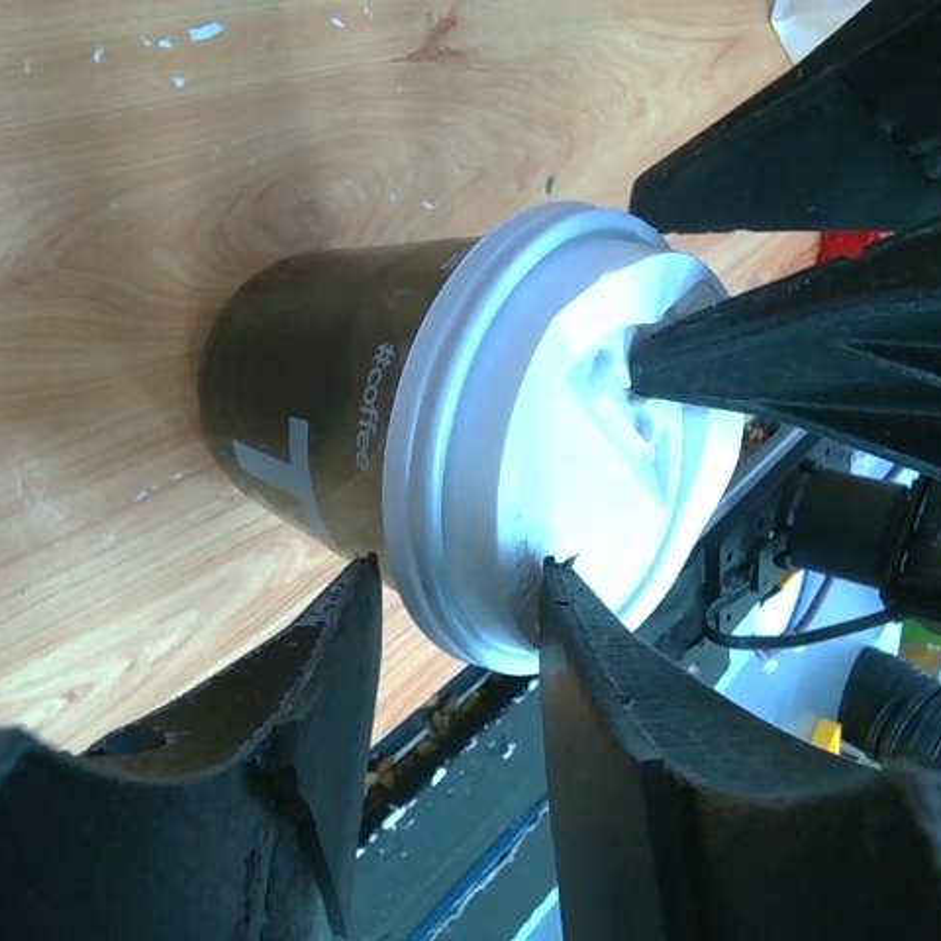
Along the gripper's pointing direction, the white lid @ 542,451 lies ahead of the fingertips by 0.4 in.
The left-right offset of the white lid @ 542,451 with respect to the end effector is 0.5 in to the right.
